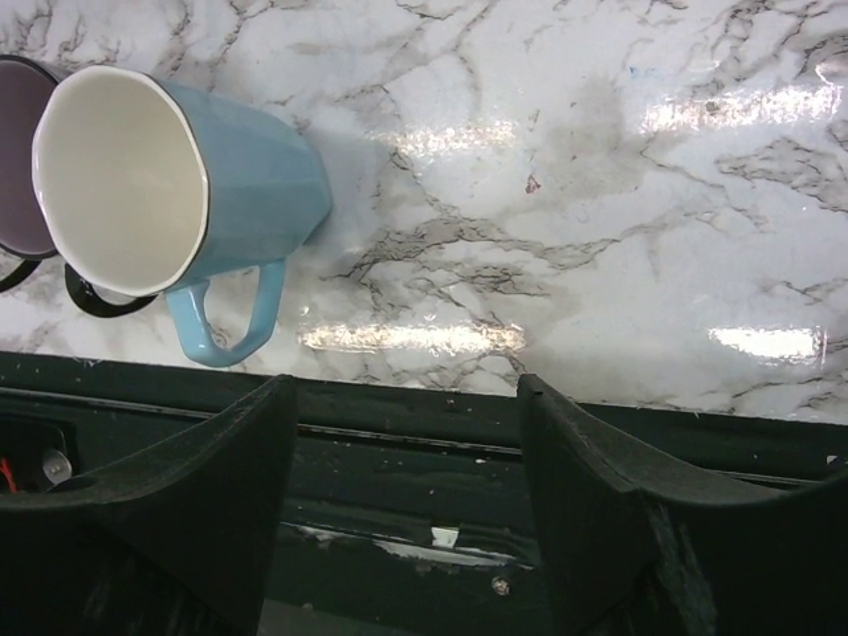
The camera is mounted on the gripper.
How far past the fingertips, in the pointing direction, is the handle @ <187, 301>? -> 2 in
Test item: indicate whether the handle @ <187, 301> is located left or right of the gripper. -> Left
What's the distance from the claw tips to the light blue mug? -> 6 in
